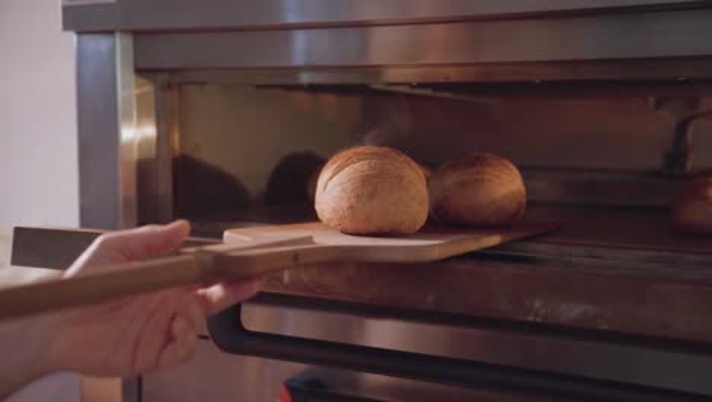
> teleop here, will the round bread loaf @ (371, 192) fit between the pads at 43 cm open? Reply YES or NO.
YES
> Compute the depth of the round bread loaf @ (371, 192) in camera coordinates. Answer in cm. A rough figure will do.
That's 189 cm.
